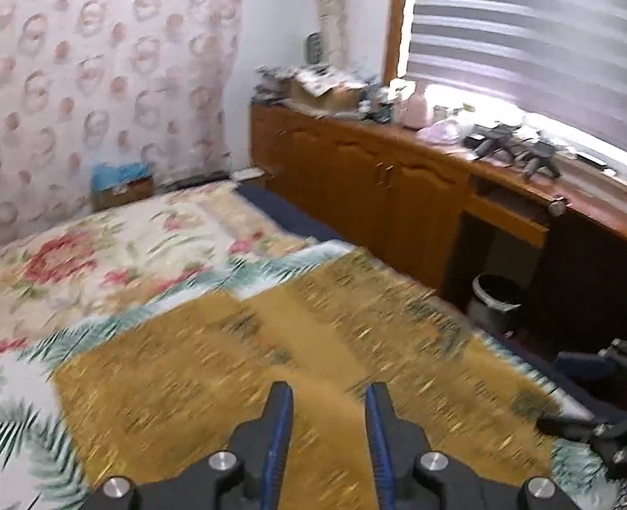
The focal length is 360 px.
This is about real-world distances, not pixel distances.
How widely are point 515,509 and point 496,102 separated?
1747mm

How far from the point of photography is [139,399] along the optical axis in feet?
0.853

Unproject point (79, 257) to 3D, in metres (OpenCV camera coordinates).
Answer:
(-0.753, -0.015, 0.972)

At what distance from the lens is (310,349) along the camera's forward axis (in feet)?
1.084

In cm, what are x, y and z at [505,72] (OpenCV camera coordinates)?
(84.8, -86.5, 131.1)

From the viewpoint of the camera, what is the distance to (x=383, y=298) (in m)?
0.402

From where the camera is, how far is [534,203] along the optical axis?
108.1 cm

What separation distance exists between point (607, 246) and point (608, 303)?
133mm

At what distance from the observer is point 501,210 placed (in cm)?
111.8

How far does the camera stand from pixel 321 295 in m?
0.407

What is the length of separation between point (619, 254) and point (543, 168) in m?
0.771

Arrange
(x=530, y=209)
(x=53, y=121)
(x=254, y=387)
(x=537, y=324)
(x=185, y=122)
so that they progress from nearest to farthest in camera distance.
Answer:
(x=254, y=387) → (x=537, y=324) → (x=530, y=209) → (x=53, y=121) → (x=185, y=122)

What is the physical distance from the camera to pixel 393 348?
0.333 metres

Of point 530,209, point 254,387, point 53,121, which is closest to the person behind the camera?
point 254,387

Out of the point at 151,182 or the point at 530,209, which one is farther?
the point at 151,182

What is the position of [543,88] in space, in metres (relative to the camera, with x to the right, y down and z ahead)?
(0.965, -0.762, 1.190)

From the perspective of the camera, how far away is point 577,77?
40.90 inches

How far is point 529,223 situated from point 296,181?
1.302 m

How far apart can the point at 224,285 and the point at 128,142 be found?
68.64 inches

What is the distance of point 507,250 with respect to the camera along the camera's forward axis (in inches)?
54.74

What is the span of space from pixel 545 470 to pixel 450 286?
4.174ft

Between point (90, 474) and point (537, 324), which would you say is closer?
point (90, 474)

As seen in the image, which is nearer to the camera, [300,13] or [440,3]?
[440,3]
